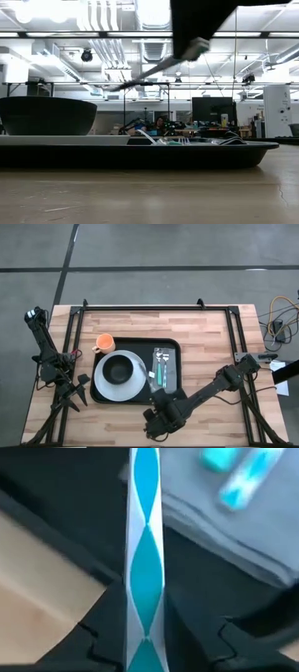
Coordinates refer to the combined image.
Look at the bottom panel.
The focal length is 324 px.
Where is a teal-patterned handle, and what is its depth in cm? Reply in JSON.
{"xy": [145, 507], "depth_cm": 11.1}
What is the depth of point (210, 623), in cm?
7.5
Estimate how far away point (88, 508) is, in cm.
22.0
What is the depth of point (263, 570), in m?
0.204
